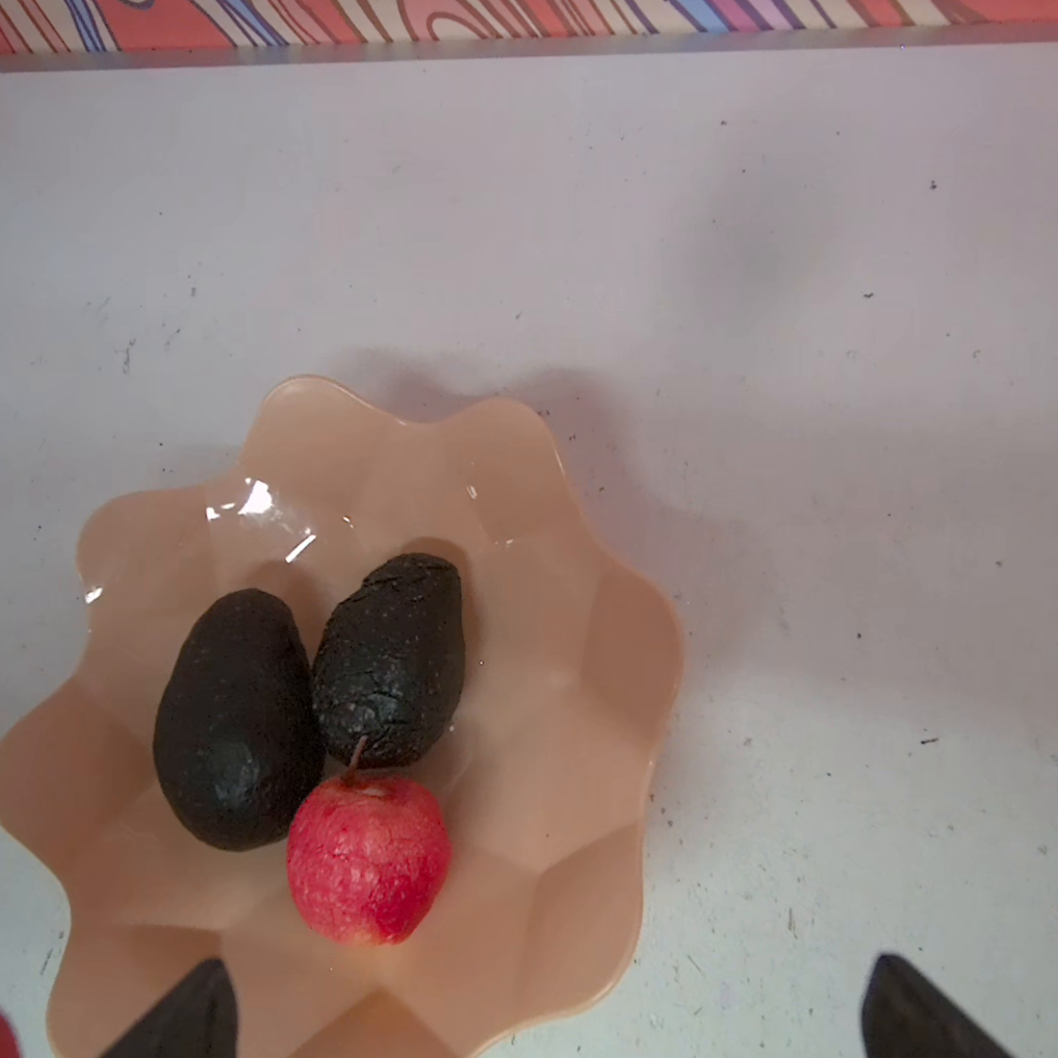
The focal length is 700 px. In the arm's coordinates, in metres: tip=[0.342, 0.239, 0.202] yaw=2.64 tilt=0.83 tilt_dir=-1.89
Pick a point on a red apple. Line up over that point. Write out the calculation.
Red apple: at (366, 841)
Spot straight below the gripper: (618, 919)
Offset right in the picture ≈ -0.087 m
Offset up in the picture ≈ 0.023 m
Picture right, in the arm's axes = (cos(yaw), sin(yaw)) = (cos(2.64), sin(2.64)) = (-0.877, 0.481)
Picture up, in the arm's axes = (-sin(yaw), cos(yaw)) = (-0.481, -0.877)
Move = offset right × picture right + offset up × picture up = -0.087 × (-0.877, 0.481) + 0.023 × (-0.481, -0.877) = (0.065, -0.062) m
Goal = tip + move = (0.342, 0.239) + (0.065, -0.062) = (0.407, 0.177) m
Length of the move = √(0.065² + (-0.062)²) = 0.090 m
Already lined up (within 0.02 m)? 0.090 ≥ 0.02, so no
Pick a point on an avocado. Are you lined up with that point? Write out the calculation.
Avocado: at (235, 719)
Spot straight below the gripper: (618, 919)
Offset right in the picture ≈ -0.138 m
Offset up in the picture ≈ 0.063 m
Picture right, in the arm's axes = (cos(yaw), sin(yaw)) = (cos(2.64), sin(2.64)) = (-0.877, 0.481)
Picture up, in the arm's axes = (-sin(yaw), cos(yaw)) = (-0.481, -0.877)
Move = offset right × picture right + offset up × picture up = -0.138 × (-0.877, 0.481) + 0.063 × (-0.481, -0.877) = (0.091, -0.122) m
Goal = tip + move = (0.342, 0.239) + (0.091, -0.122) = (0.433, 0.117) m
Length of the move = √(0.091² + (-0.122)²) = 0.152 m
Lined up (within 0.02 m)? 0.152 ≥ 0.02, so no
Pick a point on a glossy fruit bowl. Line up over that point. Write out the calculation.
Glossy fruit bowl: at (345, 485)
Spot straight below the gripper: (618, 919)
Offset right in the picture ≈ -0.116 m
Offset up in the picture ≈ 0.164 m
Picture right, in the arm's axes = (cos(yaw), sin(yaw)) = (cos(2.64), sin(2.64)) = (-0.877, 0.481)
Picture up, in the arm's axes = (-sin(yaw), cos(yaw)) = (-0.481, -0.877)
Move = offset right × picture right + offset up × picture up = -0.116 × (-0.877, 0.481) + 0.164 × (-0.481, -0.877) = (0.023, -0.200) m
Goal = tip + move = (0.342, 0.239) + (0.023, -0.200) = (0.365, 0.039) m
Length of the move = √(0.023² + (-0.200)²) = 0.201 m
Already lined up (within 0.02 m)? 0.201 ≥ 0.02, so no
